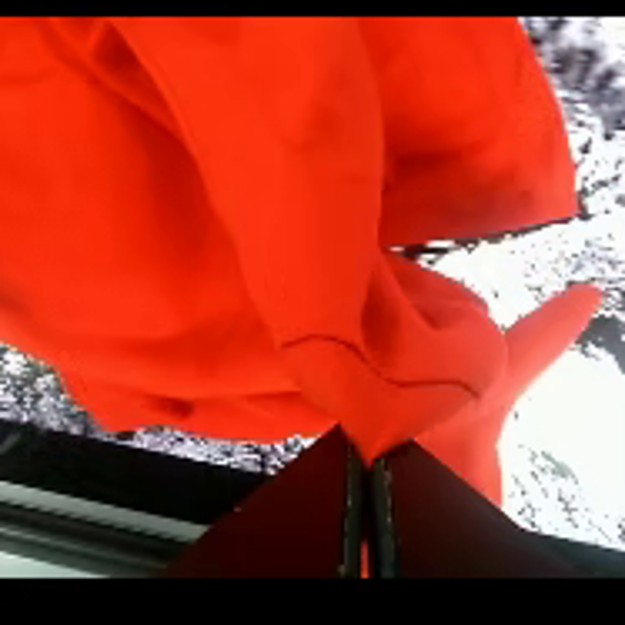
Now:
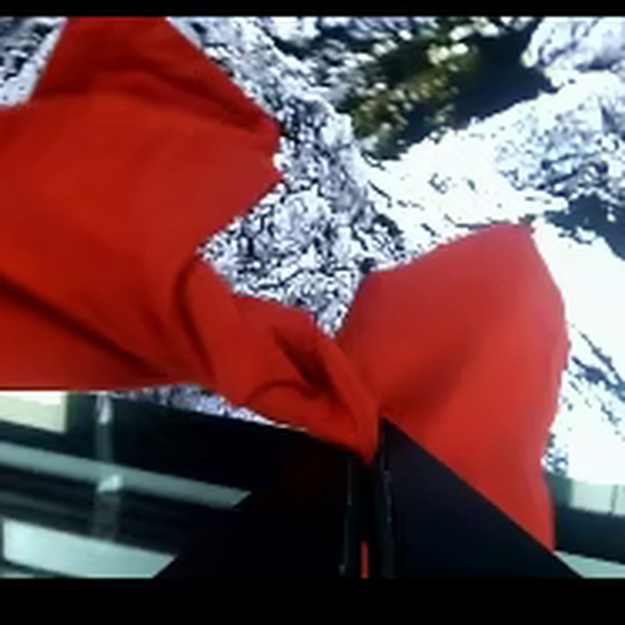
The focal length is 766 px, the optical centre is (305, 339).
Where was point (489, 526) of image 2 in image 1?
on the gripper
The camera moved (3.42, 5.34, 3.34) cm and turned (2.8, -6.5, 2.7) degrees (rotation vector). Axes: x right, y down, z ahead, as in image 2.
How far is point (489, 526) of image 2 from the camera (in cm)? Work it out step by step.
Match in image 1: it moves with the camera, so can't triangulate
Depth ≈ 11.9 cm
